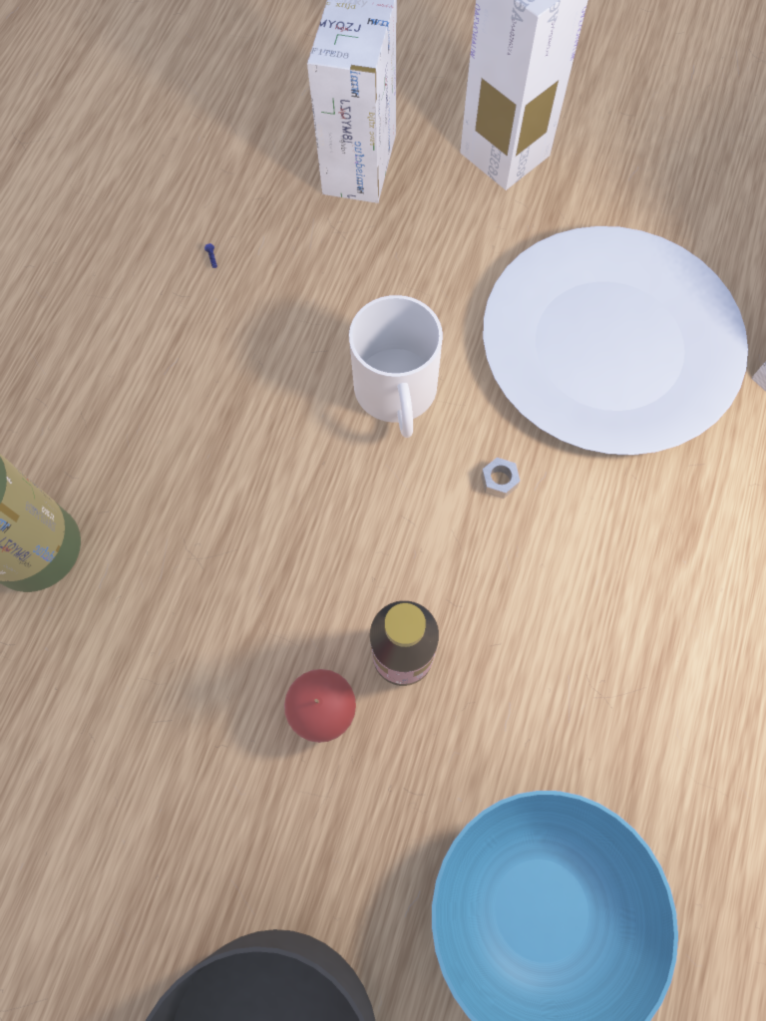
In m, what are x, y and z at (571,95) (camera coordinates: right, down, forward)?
(0.220, -0.486, 0.938)

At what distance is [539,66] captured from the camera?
752 millimetres

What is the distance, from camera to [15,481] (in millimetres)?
631

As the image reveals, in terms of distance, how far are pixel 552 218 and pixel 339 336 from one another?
0.273 metres

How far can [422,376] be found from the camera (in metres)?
0.726

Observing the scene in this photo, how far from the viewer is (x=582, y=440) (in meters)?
0.767

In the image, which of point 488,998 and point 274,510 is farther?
point 274,510

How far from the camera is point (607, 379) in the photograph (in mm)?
807

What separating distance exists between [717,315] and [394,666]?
0.501 metres

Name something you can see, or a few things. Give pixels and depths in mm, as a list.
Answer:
- box [354,96]: 757 mm
- plate [615,340]: 822 mm

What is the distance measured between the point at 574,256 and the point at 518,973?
67.4cm

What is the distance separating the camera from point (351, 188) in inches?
34.46

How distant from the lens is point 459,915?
0.630 m

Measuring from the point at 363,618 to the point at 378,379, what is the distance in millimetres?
218

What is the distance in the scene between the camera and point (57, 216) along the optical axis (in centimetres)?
88.8

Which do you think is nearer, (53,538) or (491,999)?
(491,999)

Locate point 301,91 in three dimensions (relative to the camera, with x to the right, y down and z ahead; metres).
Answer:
(-0.096, -0.494, 0.944)

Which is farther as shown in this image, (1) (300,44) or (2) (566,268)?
(1) (300,44)
